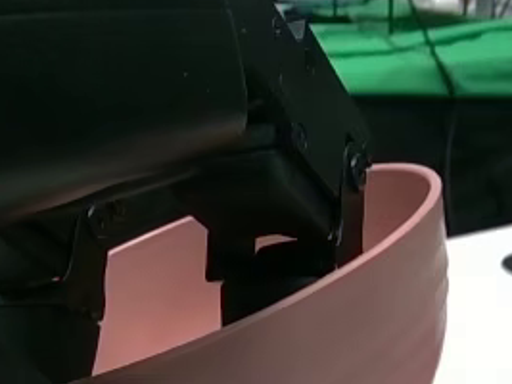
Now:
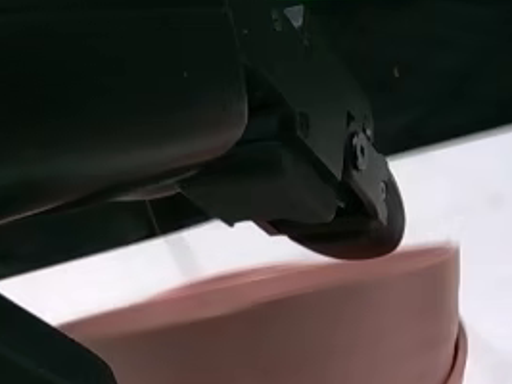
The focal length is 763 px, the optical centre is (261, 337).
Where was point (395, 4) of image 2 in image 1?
hidden
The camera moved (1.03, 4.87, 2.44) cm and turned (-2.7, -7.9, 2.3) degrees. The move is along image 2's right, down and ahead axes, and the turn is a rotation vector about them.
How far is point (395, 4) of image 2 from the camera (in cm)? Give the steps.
In image 1: hidden, so can't triangulate
Estimated depth: about 80.0 cm
